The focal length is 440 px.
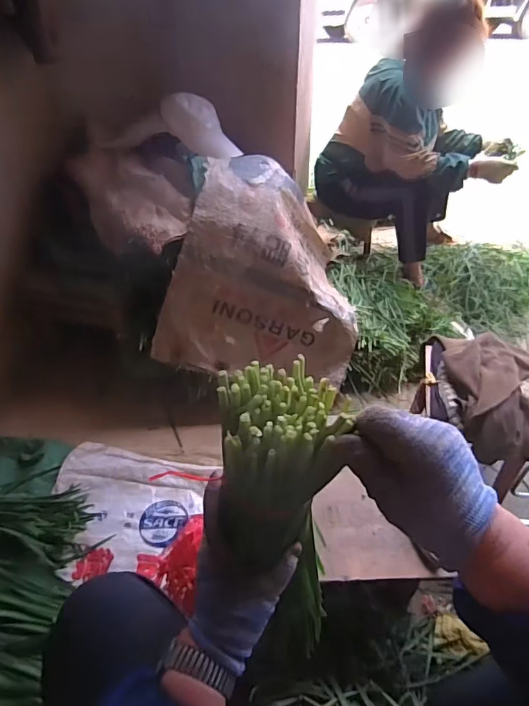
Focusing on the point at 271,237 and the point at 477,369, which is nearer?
the point at 477,369

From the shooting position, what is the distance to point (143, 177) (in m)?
1.274

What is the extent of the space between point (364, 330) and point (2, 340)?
1.029 m

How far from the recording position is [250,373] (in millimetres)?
375

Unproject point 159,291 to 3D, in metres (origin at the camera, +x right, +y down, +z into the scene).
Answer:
(-0.294, -0.172, 1.241)

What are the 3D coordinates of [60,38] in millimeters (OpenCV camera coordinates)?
(-531, -816, 1146)

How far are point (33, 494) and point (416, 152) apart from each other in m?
1.574

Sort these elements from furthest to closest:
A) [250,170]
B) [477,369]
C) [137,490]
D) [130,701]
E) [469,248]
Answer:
[469,248] → [250,170] → [137,490] → [477,369] → [130,701]

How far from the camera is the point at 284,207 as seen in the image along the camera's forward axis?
4.117ft

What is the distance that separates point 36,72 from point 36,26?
0.347ft

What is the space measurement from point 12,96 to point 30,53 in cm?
11.9

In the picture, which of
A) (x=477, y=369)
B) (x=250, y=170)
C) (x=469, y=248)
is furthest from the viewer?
(x=469, y=248)

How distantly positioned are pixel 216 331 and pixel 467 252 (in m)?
1.149

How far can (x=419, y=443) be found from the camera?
0.309 meters

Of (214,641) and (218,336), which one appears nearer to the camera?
(214,641)

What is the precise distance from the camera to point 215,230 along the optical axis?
1.168m

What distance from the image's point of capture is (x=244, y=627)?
0.407 m

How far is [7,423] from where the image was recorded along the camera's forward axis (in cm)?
123.0

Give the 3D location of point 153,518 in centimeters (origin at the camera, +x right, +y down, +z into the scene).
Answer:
(-26.3, 39.2, 106.2)

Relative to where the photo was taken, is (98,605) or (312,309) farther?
(312,309)

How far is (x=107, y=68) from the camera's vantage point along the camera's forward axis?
4.078 ft

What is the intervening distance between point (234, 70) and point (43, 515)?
1.381 meters

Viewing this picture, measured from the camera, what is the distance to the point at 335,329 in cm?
126.7
